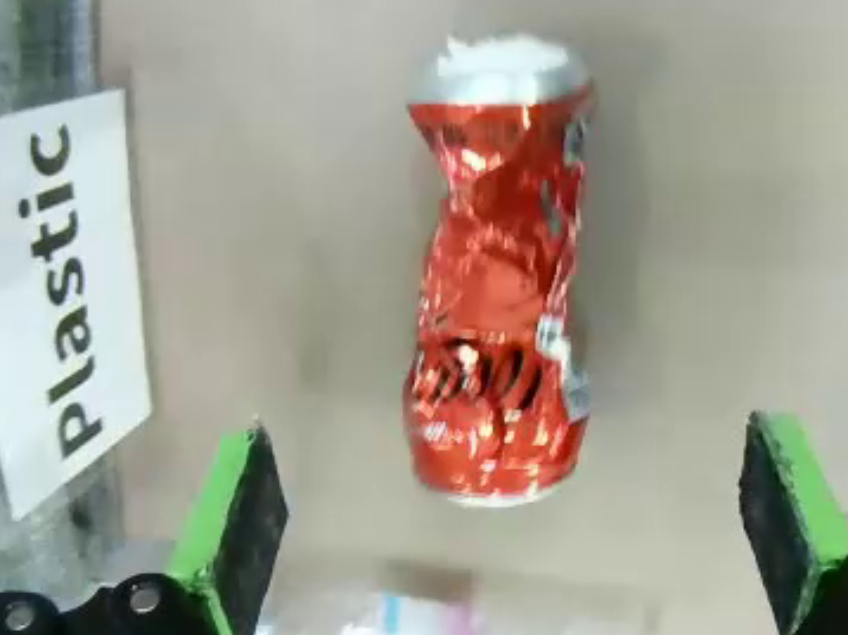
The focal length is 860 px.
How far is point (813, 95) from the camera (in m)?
0.257
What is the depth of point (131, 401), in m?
0.256
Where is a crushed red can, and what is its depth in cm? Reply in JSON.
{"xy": [496, 268], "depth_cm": 22.4}
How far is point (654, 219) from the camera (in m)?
0.266
